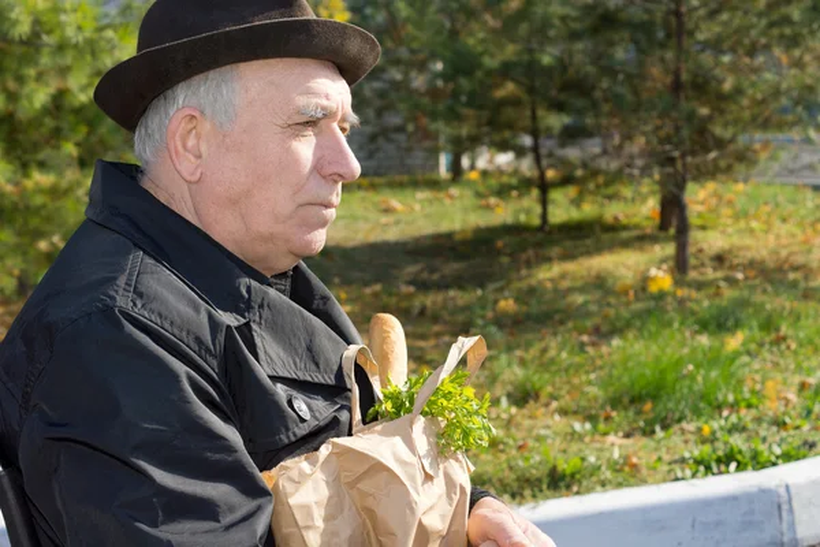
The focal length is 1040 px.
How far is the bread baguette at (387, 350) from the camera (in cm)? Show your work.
Endpoints: (384, 313), (392, 384)
Real size ≈ 16.7 cm
Size in the image = sqrt((392 - 384)^2 + (384 - 313)^2) = 71 px
Depth = focal length * real size / size in the image = 1040 * 16.7 / 71 = 244.6 cm
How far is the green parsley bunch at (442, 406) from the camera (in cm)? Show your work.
Endpoints: (366, 417), (489, 417)
Real size ≈ 24.9 cm
Size in the image = 489 - 366 = 123 px
Depth = focal length * real size / size in the image = 1040 * 24.9 / 123 = 210.5 cm
